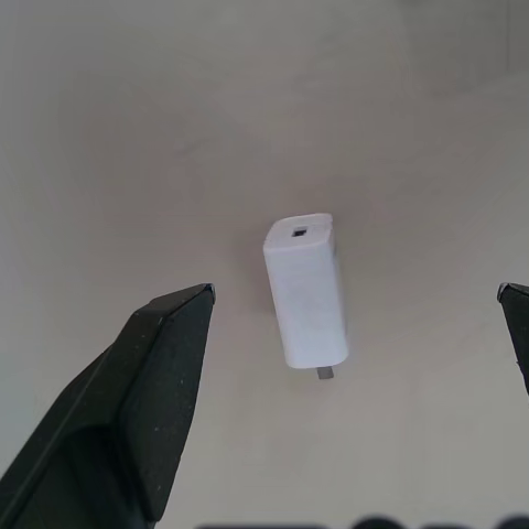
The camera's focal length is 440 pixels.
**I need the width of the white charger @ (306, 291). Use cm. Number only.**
2.4

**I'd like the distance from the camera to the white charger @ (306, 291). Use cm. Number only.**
15.1

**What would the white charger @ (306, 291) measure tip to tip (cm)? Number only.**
5.8

